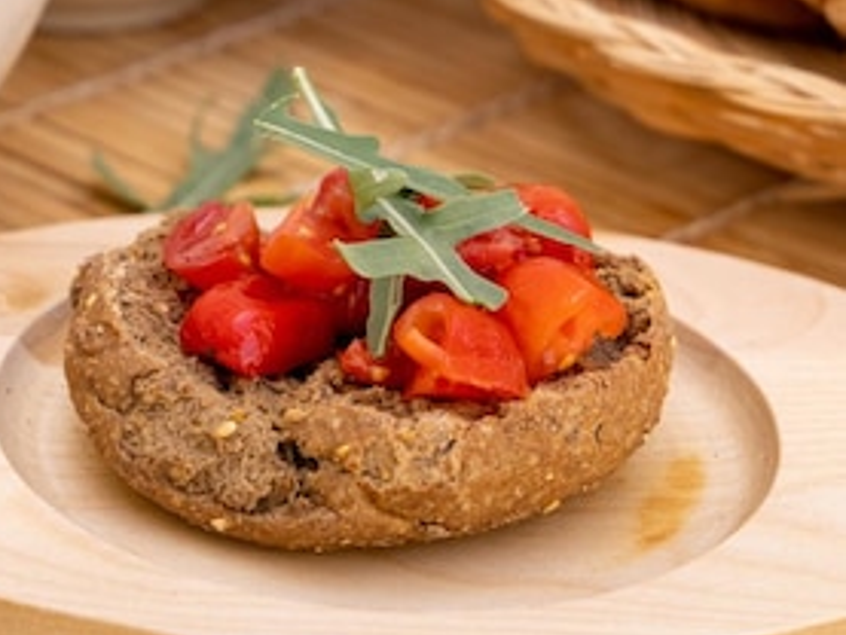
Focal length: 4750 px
- How much length does the bread crust located at x=346, y=428 have?
- ~8.5 centimeters
- How long is it, the diced red tomato located at x=261, y=328?
- ~2.4 centimeters
- From the camera, how far is the bread crust located at x=346, y=428?
- ~70.9 centimeters
